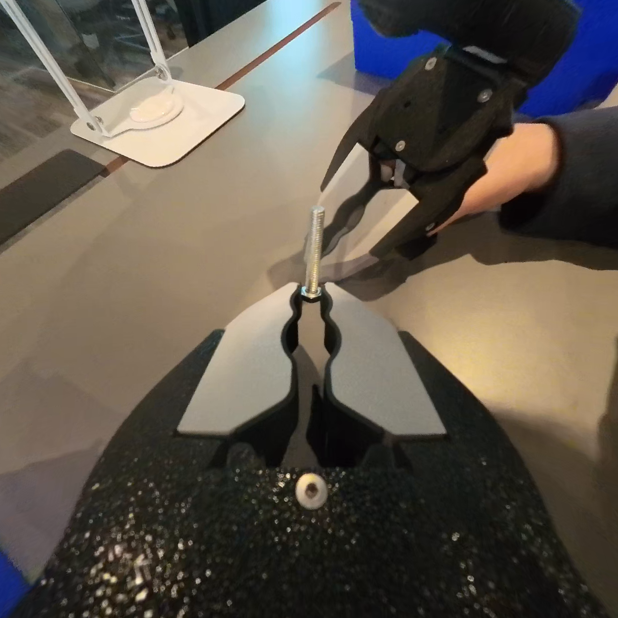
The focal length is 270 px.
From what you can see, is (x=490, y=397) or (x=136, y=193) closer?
(x=490, y=397)

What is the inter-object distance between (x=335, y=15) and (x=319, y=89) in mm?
260

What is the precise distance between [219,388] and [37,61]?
162.16 inches

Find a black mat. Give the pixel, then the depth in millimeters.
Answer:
(41, 193), 321 millimeters

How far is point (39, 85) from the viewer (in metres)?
2.203

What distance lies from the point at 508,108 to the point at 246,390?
169mm

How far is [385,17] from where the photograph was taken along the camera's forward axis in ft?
0.278

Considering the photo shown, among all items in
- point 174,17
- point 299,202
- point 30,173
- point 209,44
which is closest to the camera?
point 299,202

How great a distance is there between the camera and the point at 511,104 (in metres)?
0.124

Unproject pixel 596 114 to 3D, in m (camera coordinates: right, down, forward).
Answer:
(0.185, -0.126, 0.171)

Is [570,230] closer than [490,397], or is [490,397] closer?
[490,397]

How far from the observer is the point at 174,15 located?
2512 millimetres

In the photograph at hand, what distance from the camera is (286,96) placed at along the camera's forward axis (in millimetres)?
363

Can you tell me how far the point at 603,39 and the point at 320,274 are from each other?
305 mm

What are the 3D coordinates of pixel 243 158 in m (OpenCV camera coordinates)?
(-0.076, -0.176, 0.309)

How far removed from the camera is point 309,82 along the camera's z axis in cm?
37.3

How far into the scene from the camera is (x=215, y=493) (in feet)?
0.163

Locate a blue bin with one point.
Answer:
(577, 54)

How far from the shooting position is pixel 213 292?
0.227 metres
